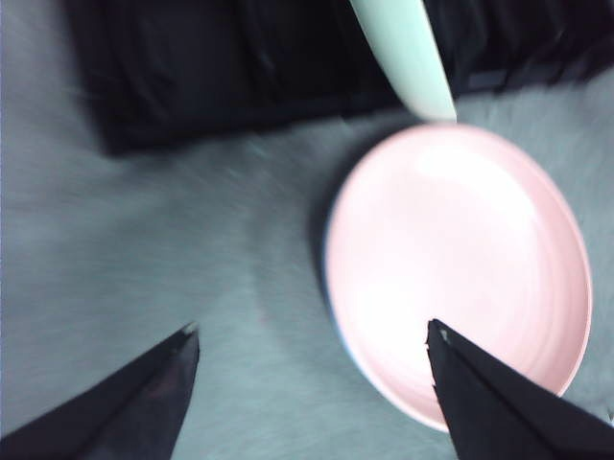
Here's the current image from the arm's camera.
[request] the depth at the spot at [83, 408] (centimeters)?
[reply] 8.0 cm or so.
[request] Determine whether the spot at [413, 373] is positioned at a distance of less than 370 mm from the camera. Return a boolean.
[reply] true
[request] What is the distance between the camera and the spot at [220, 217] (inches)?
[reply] Approximately 11.1 in.
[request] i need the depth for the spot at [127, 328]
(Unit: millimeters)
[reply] Estimated at 256 mm.
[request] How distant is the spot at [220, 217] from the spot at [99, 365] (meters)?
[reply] Estimated: 0.110 m.
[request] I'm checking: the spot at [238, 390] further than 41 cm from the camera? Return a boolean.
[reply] false
